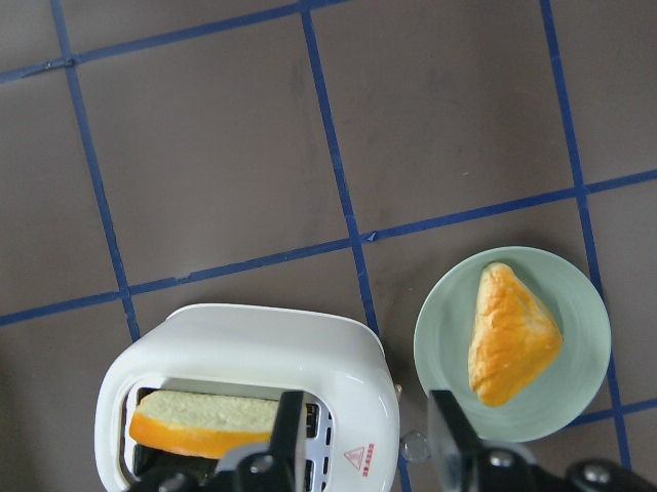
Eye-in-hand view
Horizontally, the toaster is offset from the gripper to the left.
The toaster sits 0.35 m from the camera.
